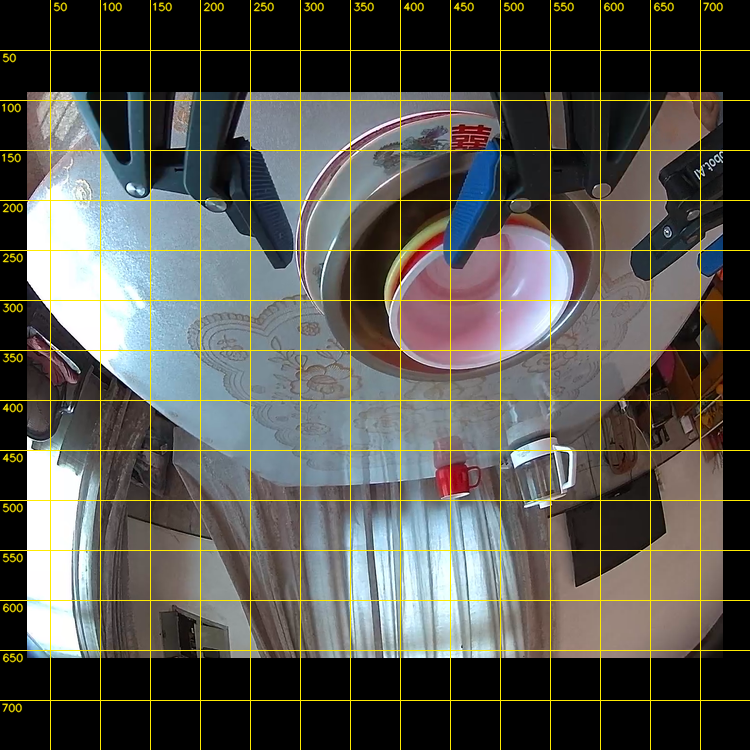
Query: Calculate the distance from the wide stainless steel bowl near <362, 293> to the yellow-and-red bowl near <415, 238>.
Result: 0.052 metres
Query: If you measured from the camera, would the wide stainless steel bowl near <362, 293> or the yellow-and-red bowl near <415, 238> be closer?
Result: the yellow-and-red bowl
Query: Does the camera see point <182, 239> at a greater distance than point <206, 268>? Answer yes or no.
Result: no
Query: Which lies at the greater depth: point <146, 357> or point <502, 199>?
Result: point <146, 357>
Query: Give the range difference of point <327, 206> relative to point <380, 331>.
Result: -0.069 metres
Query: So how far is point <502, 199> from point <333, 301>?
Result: 0.109 metres
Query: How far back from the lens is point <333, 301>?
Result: 0.159 metres
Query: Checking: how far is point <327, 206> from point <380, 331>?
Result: 0.092 metres
